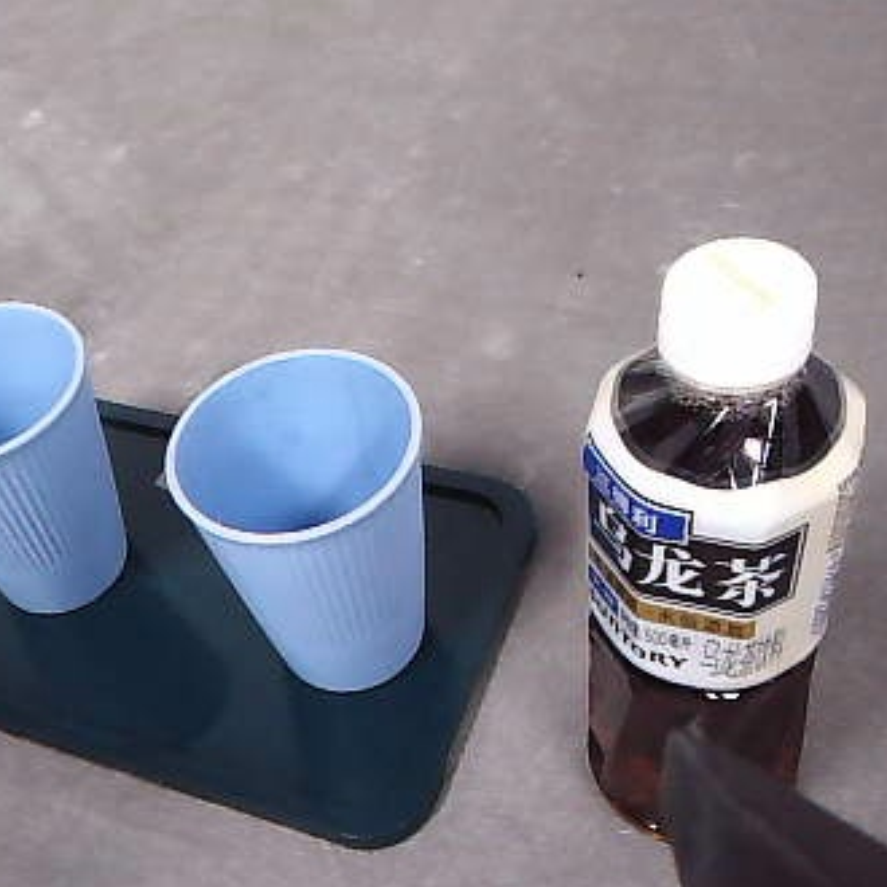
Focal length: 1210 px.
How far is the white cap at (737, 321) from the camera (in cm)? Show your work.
True span ≈ 3.2 cm
Opposite edges: (737, 237), (737, 388)
Span in the image = 388 - 237 = 151 px
Distance from the camera = focal length · true span / span in the image = 1210 · 3.2 / 151 = 25.6 cm
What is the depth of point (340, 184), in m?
0.644
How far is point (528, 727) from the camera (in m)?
0.422
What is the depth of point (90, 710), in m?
0.457
